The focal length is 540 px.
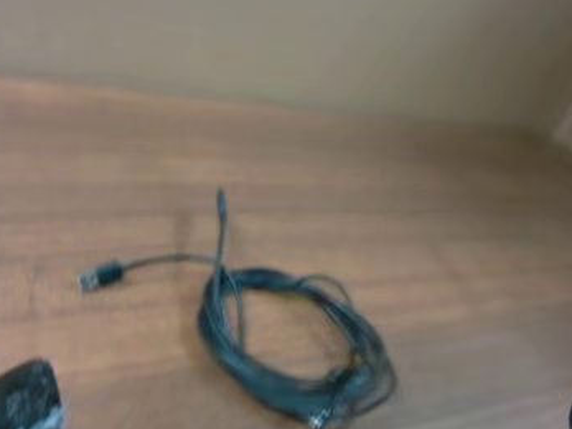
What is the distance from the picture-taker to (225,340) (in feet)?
1.171

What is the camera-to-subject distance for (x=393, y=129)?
30.88 inches

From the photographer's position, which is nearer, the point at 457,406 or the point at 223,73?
the point at 457,406

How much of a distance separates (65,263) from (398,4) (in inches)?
21.27

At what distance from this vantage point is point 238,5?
623mm

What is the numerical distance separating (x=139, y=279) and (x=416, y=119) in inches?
23.14

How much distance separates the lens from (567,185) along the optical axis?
83.2cm

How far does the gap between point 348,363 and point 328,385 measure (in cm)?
3.5

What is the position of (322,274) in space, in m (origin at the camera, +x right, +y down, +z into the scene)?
(0.032, 0.052, 0.463)

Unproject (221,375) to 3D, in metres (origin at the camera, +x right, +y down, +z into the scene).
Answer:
(-0.041, 0.103, 0.350)

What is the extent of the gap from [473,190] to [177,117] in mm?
393

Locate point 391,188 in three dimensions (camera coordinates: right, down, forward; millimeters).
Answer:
(127, -31, 631)

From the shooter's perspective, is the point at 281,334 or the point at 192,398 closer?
the point at 192,398

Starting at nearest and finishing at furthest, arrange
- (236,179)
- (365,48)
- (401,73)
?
(236,179), (365,48), (401,73)

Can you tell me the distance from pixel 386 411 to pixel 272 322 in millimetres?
102

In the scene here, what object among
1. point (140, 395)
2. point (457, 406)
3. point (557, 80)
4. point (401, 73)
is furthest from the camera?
point (557, 80)

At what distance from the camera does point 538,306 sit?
52.5 cm

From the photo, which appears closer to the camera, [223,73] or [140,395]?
[140,395]

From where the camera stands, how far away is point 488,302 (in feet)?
1.656

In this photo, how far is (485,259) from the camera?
22.37 inches

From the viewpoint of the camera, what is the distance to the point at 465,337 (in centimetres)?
45.3

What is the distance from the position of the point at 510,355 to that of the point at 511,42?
22.49 inches

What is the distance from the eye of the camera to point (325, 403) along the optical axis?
1.125 ft
